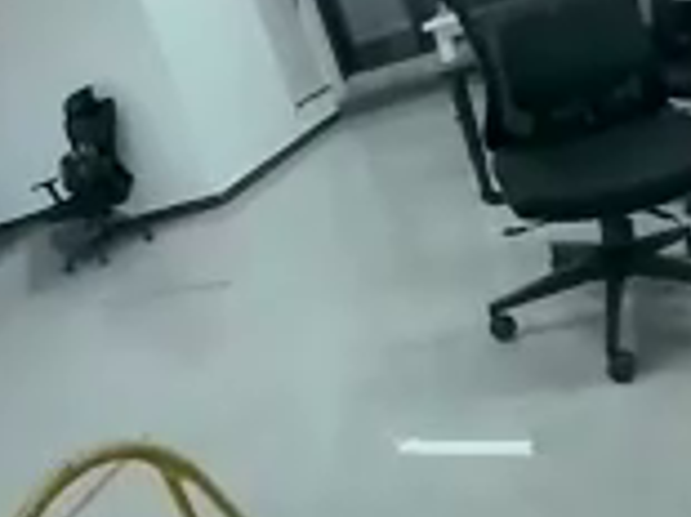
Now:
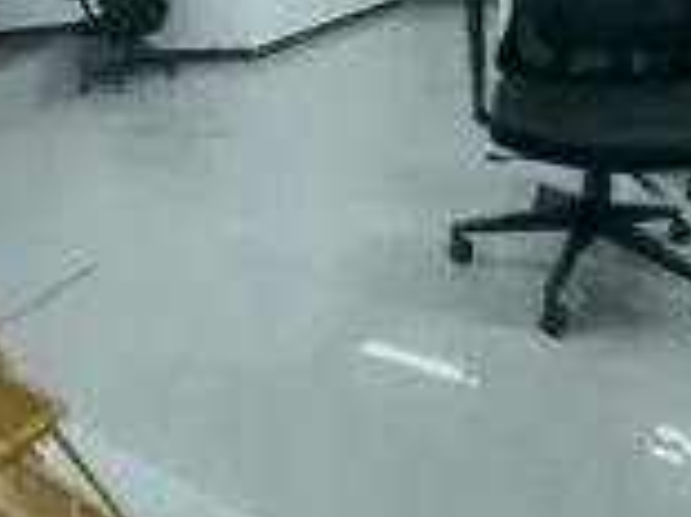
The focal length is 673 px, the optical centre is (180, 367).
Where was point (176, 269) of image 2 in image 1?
[229, 421]
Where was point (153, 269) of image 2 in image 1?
[206, 426]
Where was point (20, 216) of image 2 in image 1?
[49, 405]
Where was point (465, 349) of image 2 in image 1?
[541, 420]
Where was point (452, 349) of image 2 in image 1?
[523, 425]
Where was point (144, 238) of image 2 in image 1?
[185, 398]
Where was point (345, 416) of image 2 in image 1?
out of view
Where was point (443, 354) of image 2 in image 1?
[509, 432]
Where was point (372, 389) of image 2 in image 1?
[476, 487]
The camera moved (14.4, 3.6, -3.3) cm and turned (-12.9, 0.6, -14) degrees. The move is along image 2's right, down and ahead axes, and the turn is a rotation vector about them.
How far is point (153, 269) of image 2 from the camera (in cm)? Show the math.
In image 1: (206, 426)
Lens distortion: small
Without the rotation = (206, 426) rotated by (12.9, -0.6, 14) degrees = (203, 279)
Disparity in x = 203 - 153 = 50 px
Pixels from centre = 203 - 180 = 23 px
Depth = (focal length · move right - pixels from centre · move ahead) / disparity = (673 · 14.4 - 23 · (-3.3)) / 50 = (9691.2 - (-75.9)) / 50 = 9767.1 / 50 = 195.3 cm
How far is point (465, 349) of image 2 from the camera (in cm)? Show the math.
In image 1: (541, 420)
Lens distortion: too large to triangulate
Depth by eye ≈ 138.4 cm
